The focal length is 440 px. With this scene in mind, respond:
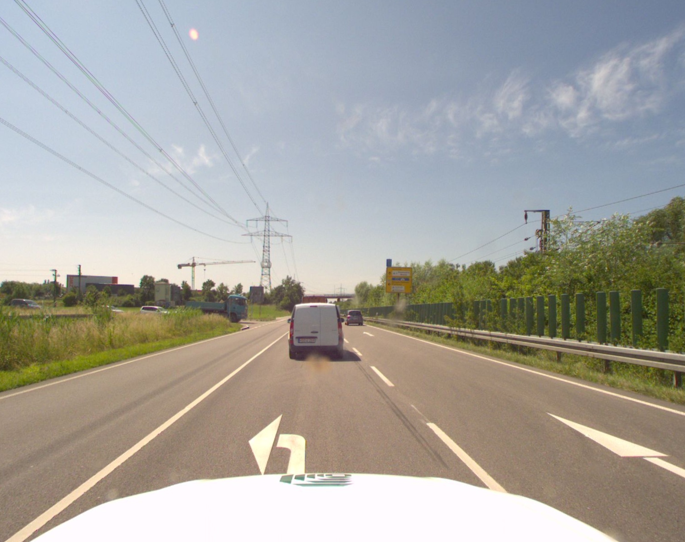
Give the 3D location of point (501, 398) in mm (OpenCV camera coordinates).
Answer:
(2679, 2156, 7569)

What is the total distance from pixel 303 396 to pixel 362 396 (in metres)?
1.05

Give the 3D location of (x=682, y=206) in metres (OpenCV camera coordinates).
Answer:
(45.01, -8.15, 63.36)

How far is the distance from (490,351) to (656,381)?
6639 mm

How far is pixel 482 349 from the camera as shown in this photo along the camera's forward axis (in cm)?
1640

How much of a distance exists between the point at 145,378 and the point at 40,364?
4912 mm

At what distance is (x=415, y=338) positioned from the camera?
77.8 feet

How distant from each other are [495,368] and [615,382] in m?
2.85

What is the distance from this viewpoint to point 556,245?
18.3 meters

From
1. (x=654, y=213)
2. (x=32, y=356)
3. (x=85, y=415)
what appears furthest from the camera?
(x=654, y=213)

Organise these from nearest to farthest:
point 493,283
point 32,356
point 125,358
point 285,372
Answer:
point 285,372
point 32,356
point 125,358
point 493,283

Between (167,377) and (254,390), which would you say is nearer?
(254,390)

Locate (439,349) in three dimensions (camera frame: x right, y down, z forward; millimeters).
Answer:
(3622, 3013, 16997)

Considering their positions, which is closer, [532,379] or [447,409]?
[447,409]

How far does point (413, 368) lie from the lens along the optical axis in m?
11.5

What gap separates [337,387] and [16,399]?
238 inches

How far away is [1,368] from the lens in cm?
1082

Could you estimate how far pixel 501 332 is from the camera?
16.4 meters

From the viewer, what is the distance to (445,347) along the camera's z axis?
1820 cm

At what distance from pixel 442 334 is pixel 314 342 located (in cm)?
1304

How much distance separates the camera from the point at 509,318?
1556 cm

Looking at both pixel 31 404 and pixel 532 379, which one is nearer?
pixel 31 404

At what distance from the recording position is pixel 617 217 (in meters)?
16.1
